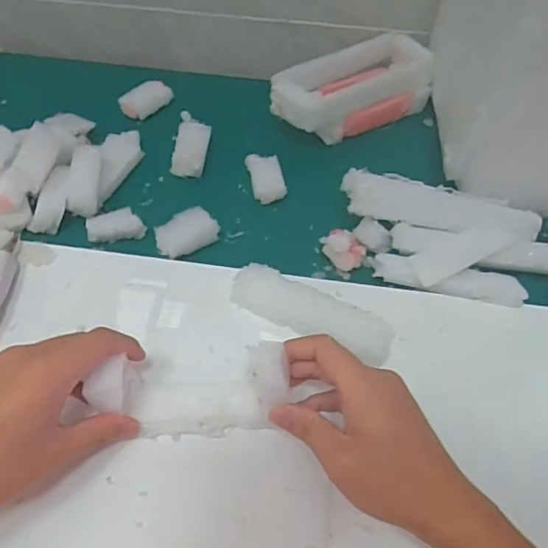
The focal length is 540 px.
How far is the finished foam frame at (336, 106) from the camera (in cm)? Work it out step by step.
Endpoints: (271, 112), (432, 55)
Actual span ≈ 17.8 cm
Span in the image = √((432 − 271)² + (112 − 55)²) = 171 px
Distance = focal length × actual span ÷ span in the image = 540 × 17.8 ÷ 171 = 56.2 cm
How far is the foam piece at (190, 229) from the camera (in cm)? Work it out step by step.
Endpoints: (157, 248), (216, 220)
Actual span ≈ 5.6 cm
Span in the image = √((216 − 157)² + (248 − 220)²) = 65 px
Distance = focal length × actual span ÷ span in the image = 540 × 5.6 ÷ 65 = 46.5 cm
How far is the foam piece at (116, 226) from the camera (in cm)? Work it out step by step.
Endpoints: (85, 228), (142, 221)
Actual span ≈ 4.9 cm
Span in the image = √((142 − 85)² + (228 − 221)²) = 57 px
Distance = focal length × actual span ÷ span in the image = 540 × 4.9 ÷ 57 = 46.4 cm
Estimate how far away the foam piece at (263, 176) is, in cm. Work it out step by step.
Endpoints: (254, 153), (268, 204)
Actual span ≈ 5.0 cm
Span in the image = √((268 − 254)² + (204 − 153)²) = 53 px
Distance = focal length × actual span ÷ span in the image = 540 × 5.0 ÷ 53 = 50.9 cm
